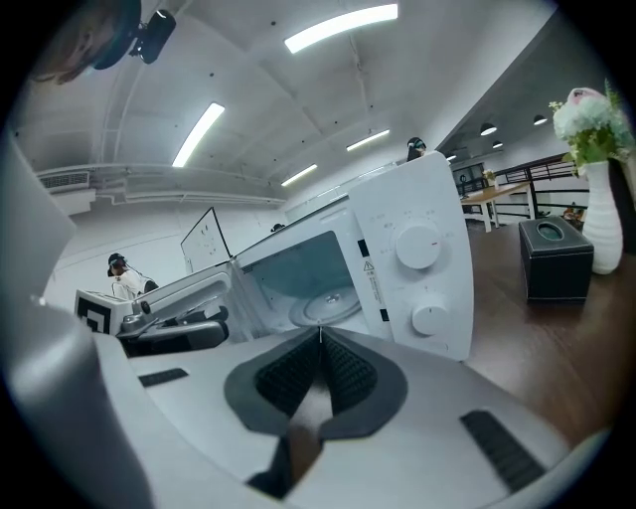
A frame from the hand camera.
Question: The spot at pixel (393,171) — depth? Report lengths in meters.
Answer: 0.118

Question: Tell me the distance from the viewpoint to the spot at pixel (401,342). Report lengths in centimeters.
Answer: 16.4

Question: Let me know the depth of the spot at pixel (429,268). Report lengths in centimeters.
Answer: 12.4

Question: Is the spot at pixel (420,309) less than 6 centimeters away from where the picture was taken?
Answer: no

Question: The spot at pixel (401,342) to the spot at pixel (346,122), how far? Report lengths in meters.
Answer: 5.271

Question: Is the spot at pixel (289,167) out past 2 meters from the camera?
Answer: yes

